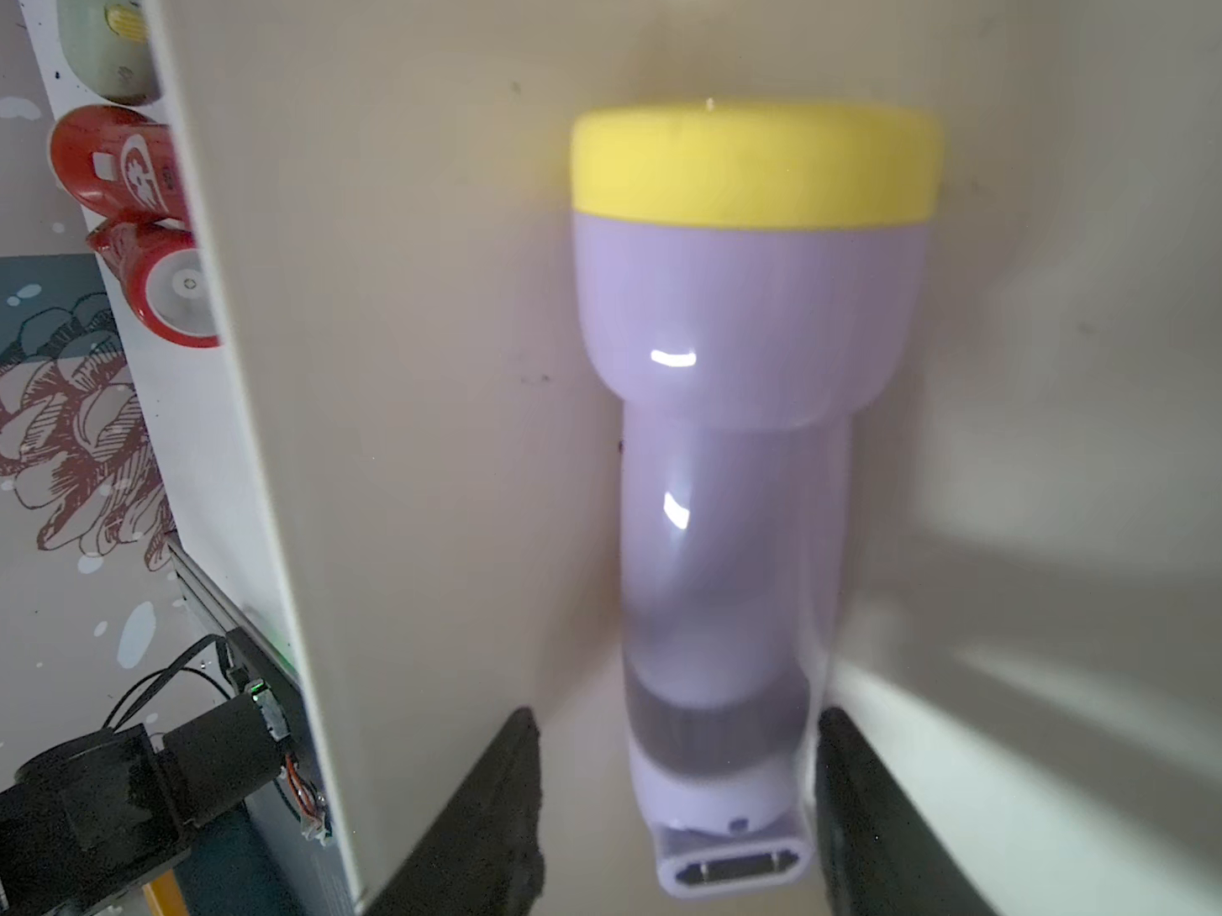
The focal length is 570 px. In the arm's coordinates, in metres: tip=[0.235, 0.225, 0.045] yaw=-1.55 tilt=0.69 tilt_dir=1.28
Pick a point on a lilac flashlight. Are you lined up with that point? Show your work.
Lilac flashlight: at (739, 405)
Where the gripper would land, going straight down: (680, 739)
Gap right in the picture ~ 0.013 m
Gap up in the picture ~ 0.058 m
Picture right, in the arm's axes = (cos(yaw), sin(yaw)) = (cos(-1.55), sin(-1.55)) = (0.021, -1.000)
Picture up, in the arm's axes = (-sin(yaw), cos(yaw)) = (1.000, 0.021)
Move = gap right * picture right + gap up * picture up = 0.013 * (0.021, -1.000) + 0.058 * (1.000, 0.021) = (0.058, -0.012) m
Goal = tip + move = (0.235, 0.225) + (0.058, -0.012) = (0.293, 0.213) m
Length of the move = sqrt(0.058**2 + (-0.012)**2) = 0.059 m
Lined up (within 0.02 m)? 0.059 >= 0.02, so no
